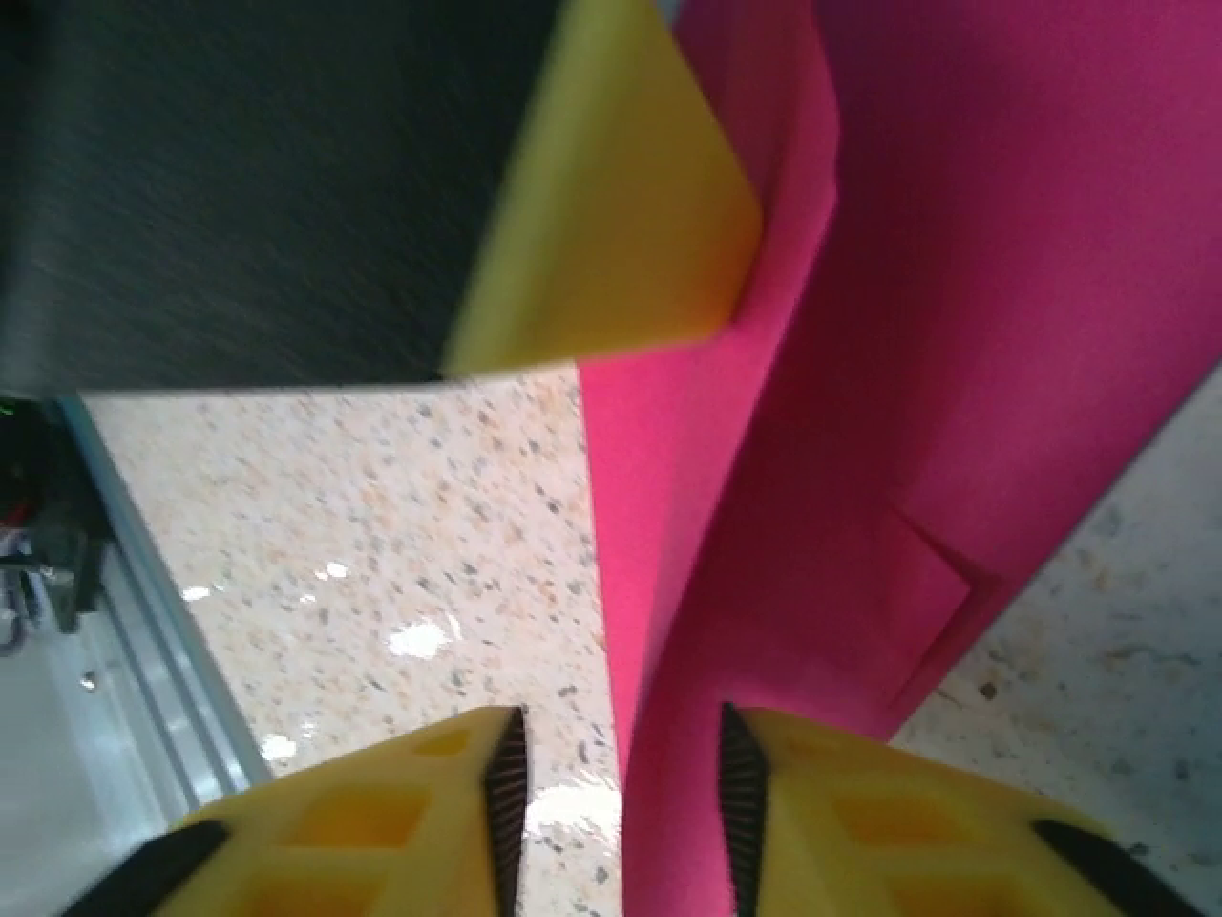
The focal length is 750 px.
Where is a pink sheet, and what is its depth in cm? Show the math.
Pixel: (833, 486)
Edge pixels: (590, 458), (1129, 458)
Apparent size = 1129 - 590 = 539 px
Real size ≈ 8.1 cm
Depth = focal length × real size / apparent size = 750 × 8.1 / 539 = 11.3 cm
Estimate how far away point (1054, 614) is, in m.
0.090
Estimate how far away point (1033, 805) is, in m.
0.065
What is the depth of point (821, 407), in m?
0.105
